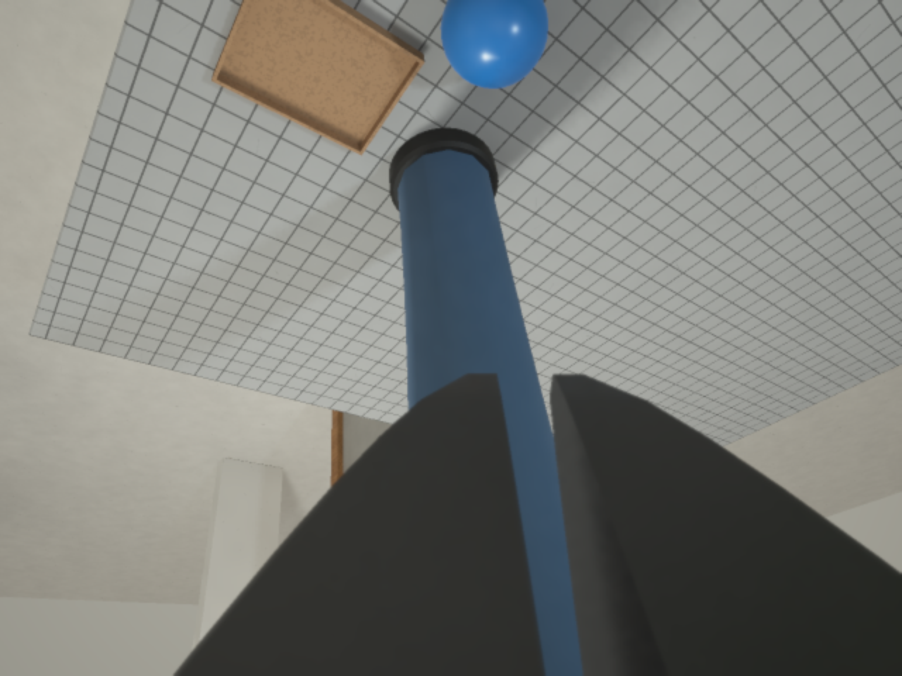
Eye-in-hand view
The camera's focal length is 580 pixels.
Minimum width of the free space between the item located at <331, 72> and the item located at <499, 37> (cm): 2.3
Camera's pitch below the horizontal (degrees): 36
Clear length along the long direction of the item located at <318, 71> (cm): 10.9
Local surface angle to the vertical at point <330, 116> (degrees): 90
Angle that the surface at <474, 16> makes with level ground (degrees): 50
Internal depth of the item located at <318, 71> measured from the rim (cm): 0.8
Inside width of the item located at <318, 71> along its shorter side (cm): 8.3
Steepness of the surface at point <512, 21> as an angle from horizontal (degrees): 35
